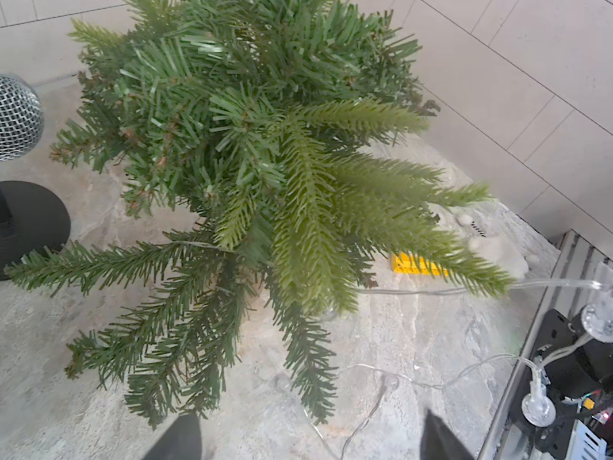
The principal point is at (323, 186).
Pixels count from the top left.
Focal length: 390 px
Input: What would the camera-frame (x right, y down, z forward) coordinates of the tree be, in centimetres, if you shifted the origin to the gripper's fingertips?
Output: (-3.8, -10.2, 10.7)
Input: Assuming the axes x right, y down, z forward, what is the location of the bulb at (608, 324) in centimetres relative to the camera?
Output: (30.9, 11.5, 40.2)
